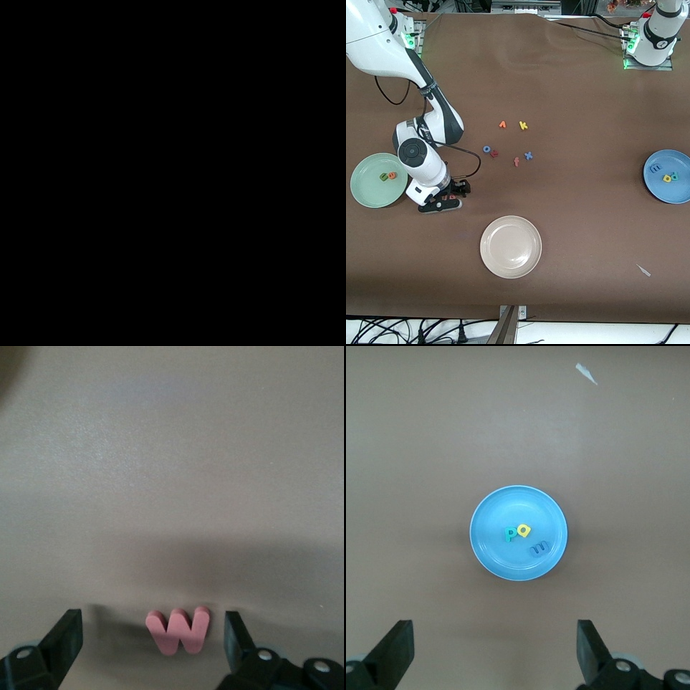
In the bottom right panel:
**Question:** Next: the point at (428, 535) or the point at (364, 669), which is closer to the camera?
**Answer:** point at (364, 669)

**Question:** Could you estimate how far the round blue plate located at (490, 553) is from the camera? Answer in mm. Digits only.
**Answer:** 584

**Question:** the depth at the point at (356, 544)? Answer in mm. Digits only.
**Answer:** 607

**Question:** What's the distance from my viewpoint to the point at (551, 399)? Answer in mm. Digits only.
**Answer:** 546

**Question:** So how far away from us is the point at (406, 359) in this picture? Answer in mm. Digits only.
**Answer:** 548

**Question:** Is it more than 1000 mm from the camera to the point at (565, 580)? Reply YES or NO.
**Answer:** NO

